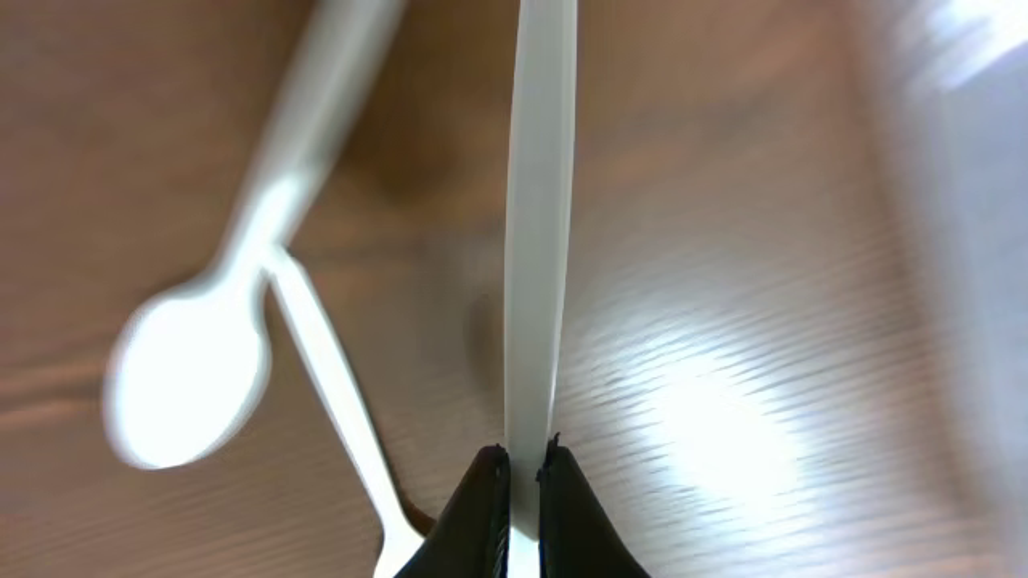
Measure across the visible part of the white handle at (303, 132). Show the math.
Physical size ≈ 2.0 cm
Edge pixels: (272, 118), (338, 147)
Size in pixels = sqrt((338 - 272)^2 + (147 - 118)^2) = 72 px
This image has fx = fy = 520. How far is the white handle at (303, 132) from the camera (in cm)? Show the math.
Depth = focal length * physical size / size in pixels = 520 * 2.0 / 72 = 14.4 cm
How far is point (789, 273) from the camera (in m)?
0.15
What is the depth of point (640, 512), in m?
0.18
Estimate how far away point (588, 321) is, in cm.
16.2
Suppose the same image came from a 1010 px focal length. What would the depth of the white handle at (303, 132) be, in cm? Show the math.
Depth = focal length * physical size / size in pixels = 1010 * 2.0 / 72 = 28.1 cm
